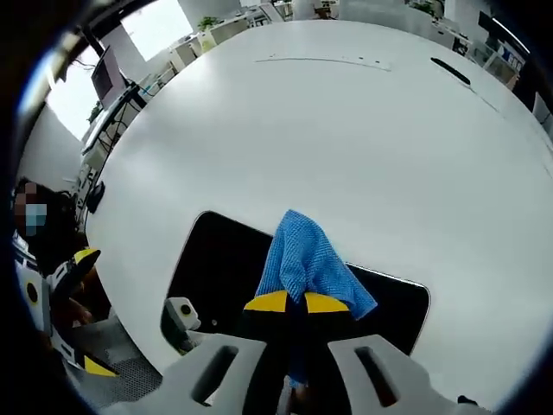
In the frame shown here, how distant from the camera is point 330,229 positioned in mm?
146

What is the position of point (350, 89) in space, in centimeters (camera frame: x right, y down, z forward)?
(9.3, -17.8, 21.4)

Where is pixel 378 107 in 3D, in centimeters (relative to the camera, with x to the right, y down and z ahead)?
(11.9, -13.4, 19.0)

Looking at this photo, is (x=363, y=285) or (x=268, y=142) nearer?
(x=363, y=285)

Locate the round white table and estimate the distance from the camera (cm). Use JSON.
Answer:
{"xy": [346, 130], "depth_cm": 18.4}

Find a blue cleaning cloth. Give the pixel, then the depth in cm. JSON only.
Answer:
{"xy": [305, 259], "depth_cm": 11.1}

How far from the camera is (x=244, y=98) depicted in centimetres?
25.3

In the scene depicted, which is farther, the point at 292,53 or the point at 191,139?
the point at 292,53

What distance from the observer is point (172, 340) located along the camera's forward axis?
13.0 centimetres

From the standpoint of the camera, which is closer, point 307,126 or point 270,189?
point 270,189

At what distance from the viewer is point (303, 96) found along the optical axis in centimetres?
22.4

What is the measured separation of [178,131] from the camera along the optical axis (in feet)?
0.870

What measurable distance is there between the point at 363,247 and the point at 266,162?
0.127m

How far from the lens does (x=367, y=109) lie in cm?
19.2

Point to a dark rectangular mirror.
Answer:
(217, 268)

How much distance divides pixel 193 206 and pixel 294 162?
4.84 inches

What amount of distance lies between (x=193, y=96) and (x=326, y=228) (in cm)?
41.3

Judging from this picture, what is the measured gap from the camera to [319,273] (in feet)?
0.356

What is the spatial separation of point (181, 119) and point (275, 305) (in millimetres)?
362

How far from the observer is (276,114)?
21.7 cm
